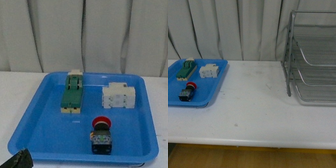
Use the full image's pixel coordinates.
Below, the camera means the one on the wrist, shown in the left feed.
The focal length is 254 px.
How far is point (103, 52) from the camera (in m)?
0.692
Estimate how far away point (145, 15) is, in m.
0.630
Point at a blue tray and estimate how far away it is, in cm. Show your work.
Pixel: (50, 134)
Opposite edges: (24, 114), (152, 121)
Size in pixels = sqrt((152 - 24)^2 + (121 - 114)^2) = 128 px
Actual size ≈ 26.1 cm
Depth = focal length * actual size / size in pixels = 254 * 26.1 / 128 = 51.8 cm
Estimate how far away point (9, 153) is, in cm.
46.2
